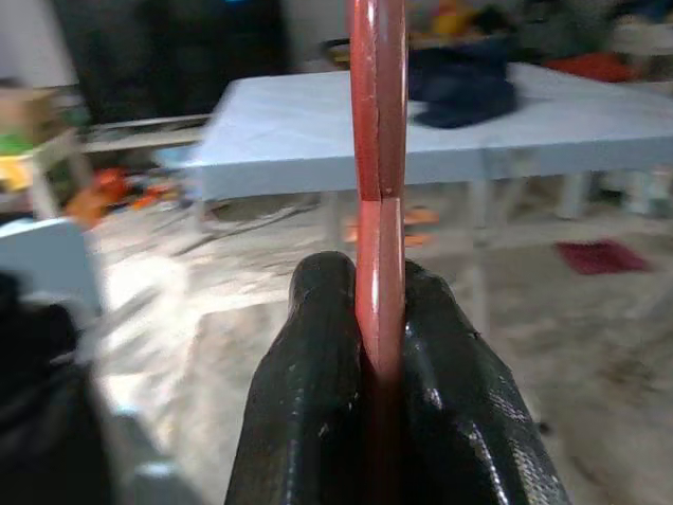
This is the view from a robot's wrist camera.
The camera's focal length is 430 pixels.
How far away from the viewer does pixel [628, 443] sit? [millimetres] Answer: 926 millimetres
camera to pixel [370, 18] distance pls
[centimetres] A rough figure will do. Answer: 7 centimetres
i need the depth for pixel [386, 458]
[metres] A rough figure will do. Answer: 0.06 metres
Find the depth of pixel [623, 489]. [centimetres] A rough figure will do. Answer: 85 centimetres
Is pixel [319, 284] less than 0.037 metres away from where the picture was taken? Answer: nope
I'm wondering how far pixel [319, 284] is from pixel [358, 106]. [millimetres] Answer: 33 millimetres
